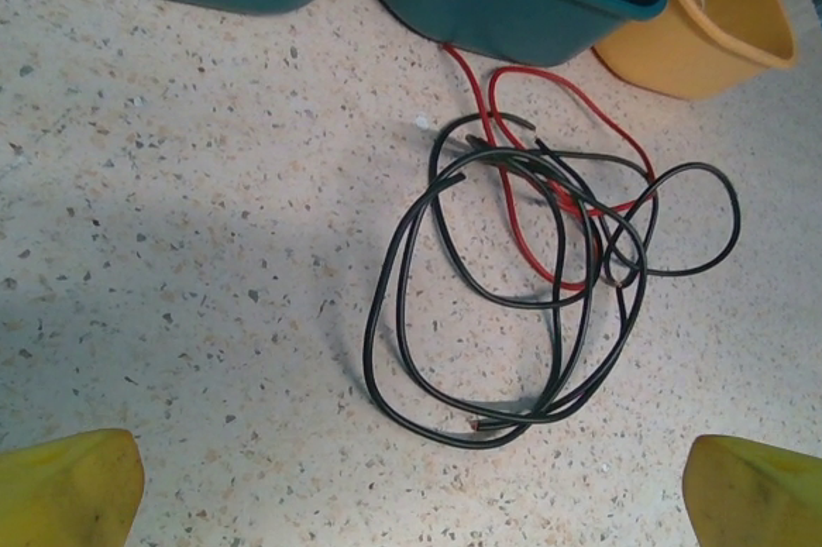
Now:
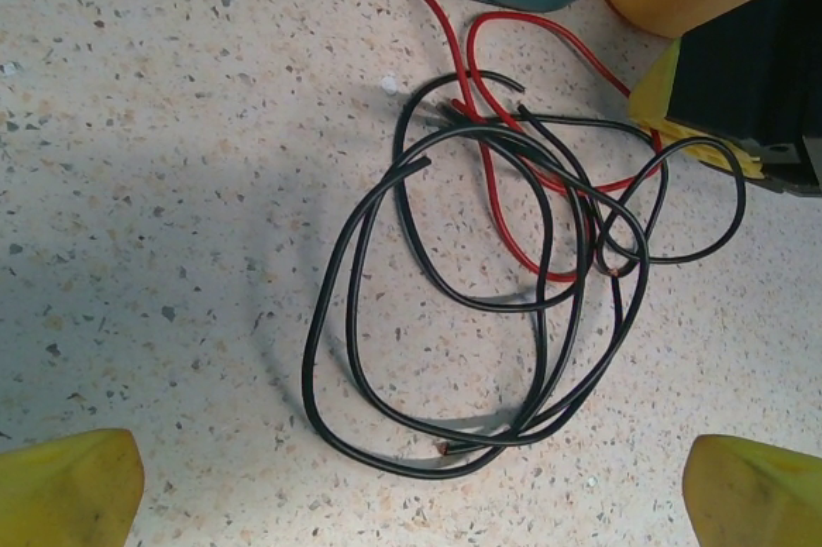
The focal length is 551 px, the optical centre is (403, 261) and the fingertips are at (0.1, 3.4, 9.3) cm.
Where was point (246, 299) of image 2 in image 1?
[313, 289]
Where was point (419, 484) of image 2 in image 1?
[456, 454]
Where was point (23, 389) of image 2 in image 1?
[146, 347]
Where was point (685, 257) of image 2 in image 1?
[680, 272]
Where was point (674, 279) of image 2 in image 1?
[670, 296]
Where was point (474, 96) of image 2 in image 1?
[494, 132]
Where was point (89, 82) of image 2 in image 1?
[194, 113]
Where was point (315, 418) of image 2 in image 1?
[372, 388]
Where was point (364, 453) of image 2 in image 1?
[411, 422]
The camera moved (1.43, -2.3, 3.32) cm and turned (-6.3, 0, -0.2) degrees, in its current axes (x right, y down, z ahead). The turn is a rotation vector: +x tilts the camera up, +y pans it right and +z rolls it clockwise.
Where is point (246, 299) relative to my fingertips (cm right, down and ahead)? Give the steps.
Same point in image 1: (313, 289)
Lens distortion: small
Without the rotation = (313, 289) rotated by (6.3, 0, 0.2) degrees = (313, 228)
Parallax in y = 228 - 299 = -71 px
Pixels from centre = 228 - 261 = -33 px
Depth = (focal length * move down - pixels from centre * move ahead) / parallax = (551 * (-2.3) - (-33) * 3.32) / (-71) = (-1267.3 - (-109.56)) / (-71) = -1157.74 / (-71) = 16.3 cm
Right of the camera = (x - centre x) * depth / focal length = (246 - 403) * 16.3 / 551 = -4.6 cm
Down from the camera = (y - centre y) * depth / focal length = (299 - 261) * 16.3 / 551 = 1.1 cm
Offset = (right, down, depth) - fingertips = (-4.6, 1.1, 16.3) - (0.1, 3.4, 9.3) = (-4.7, -2.3, 7.0) cm
Would closing now pinch that exact spot? no
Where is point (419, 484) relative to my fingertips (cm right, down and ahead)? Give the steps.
Same point in image 1: (456, 454)
Lens distortion: small
Without the rotation = (456, 454) rotated by (6.3, 0, 0.2) degrees = (454, 388)
Parallax in y = 388 - 484 = -96 px
Pixels from centre = 388 - 261 = 127 px
Depth = (focal length * move down - pixels from centre * move ahead) / parallax = (551 * (-2.3) - 127 * 3.32) / (-96) = (-1267.3 - 421.64) / (-96) = -1688.94 / (-96) = 17.6 cm
Right of the camera = (x - centre x) * depth / focal length = (419 - 403) * 17.6 / 551 = 0.5 cm
Down from the camera = (y - centre y) * depth / focal length = (484 - 261) * 17.6 / 551 = 7.1 cm
Offset = (right, down, depth) - fingertips = (0.5, 7.1, 17.6) - (0.1, 3.4, 9.3) = (0.4, 3.7, 8.3) cm
Would closing now pinch that exact spot? no
